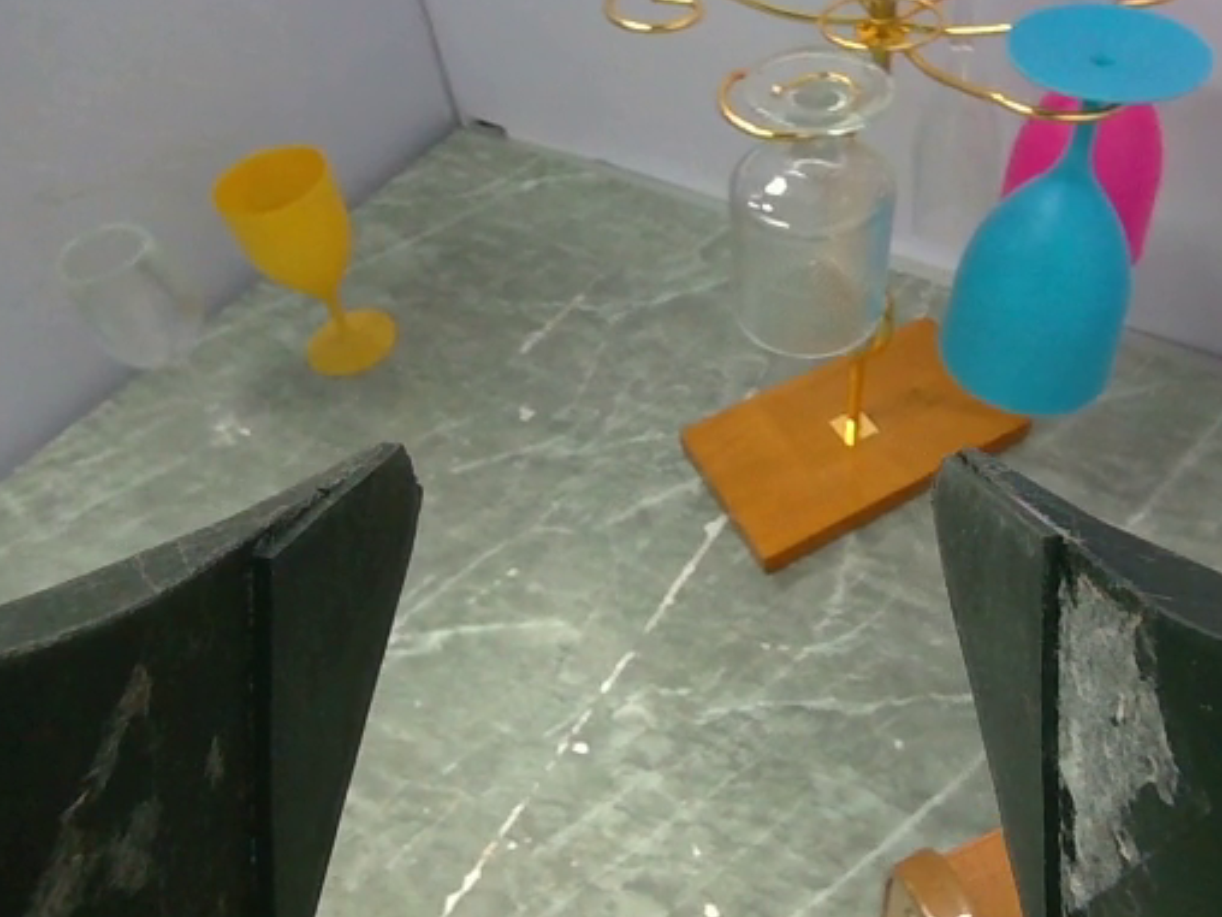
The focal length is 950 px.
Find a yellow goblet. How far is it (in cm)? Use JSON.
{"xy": [277, 198], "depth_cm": 69.8}
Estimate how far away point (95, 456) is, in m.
0.723
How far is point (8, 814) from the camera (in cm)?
6.2
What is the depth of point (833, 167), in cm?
36.9
